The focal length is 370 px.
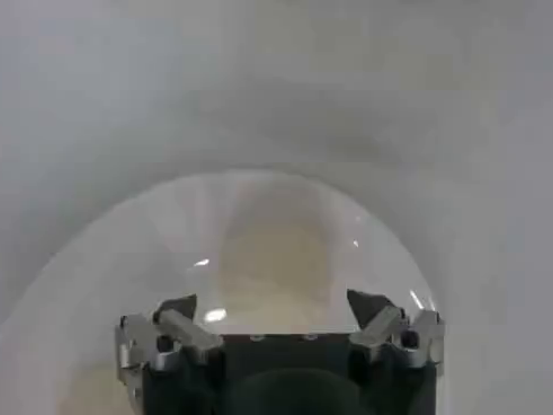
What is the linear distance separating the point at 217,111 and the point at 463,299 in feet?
0.85

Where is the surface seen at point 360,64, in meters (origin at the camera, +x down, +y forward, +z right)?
(-0.114, 0.299, 0.067)

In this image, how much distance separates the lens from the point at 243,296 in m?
0.26

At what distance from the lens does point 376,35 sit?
30.5cm

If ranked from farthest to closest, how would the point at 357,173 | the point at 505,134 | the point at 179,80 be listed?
the point at 505,134
the point at 357,173
the point at 179,80

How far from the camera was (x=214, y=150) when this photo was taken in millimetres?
261

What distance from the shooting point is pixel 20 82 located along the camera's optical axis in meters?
0.23

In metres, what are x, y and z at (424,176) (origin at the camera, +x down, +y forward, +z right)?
(-0.026, 0.315, 0.123)

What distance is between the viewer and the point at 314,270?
0.28m

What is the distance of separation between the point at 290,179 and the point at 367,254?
0.09 meters

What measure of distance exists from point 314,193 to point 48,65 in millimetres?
200

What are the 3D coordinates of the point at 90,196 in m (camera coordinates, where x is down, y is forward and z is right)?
(-0.007, 0.235, -0.123)

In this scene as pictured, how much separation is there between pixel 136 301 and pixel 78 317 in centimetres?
3.7

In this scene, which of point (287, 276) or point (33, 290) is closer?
point (33, 290)

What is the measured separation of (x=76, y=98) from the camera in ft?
0.77

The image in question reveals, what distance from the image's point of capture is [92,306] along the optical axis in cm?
22.7

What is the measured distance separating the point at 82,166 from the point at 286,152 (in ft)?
0.47

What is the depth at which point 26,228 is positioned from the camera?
0.22 m

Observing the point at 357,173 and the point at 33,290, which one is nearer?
the point at 33,290

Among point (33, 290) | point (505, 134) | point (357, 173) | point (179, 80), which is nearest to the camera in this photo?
point (33, 290)

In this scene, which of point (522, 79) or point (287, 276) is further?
point (522, 79)

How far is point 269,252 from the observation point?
10.44 inches

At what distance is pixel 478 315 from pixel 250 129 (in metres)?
0.26
